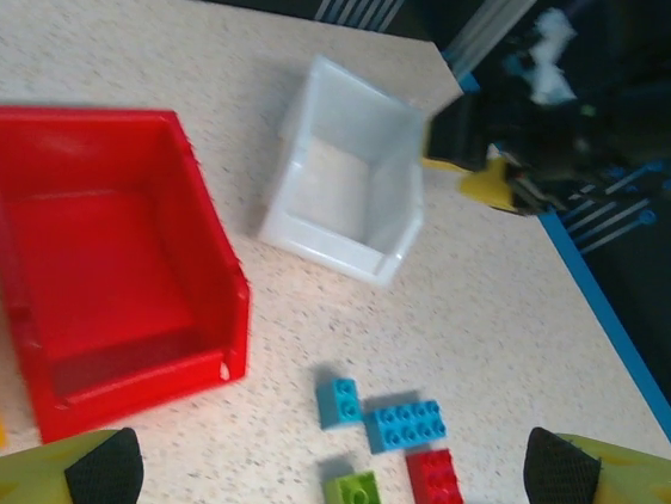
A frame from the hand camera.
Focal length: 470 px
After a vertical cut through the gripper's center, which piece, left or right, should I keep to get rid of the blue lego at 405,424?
Left
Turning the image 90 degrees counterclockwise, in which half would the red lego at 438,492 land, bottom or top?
Top
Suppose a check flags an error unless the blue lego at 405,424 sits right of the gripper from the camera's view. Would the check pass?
Yes
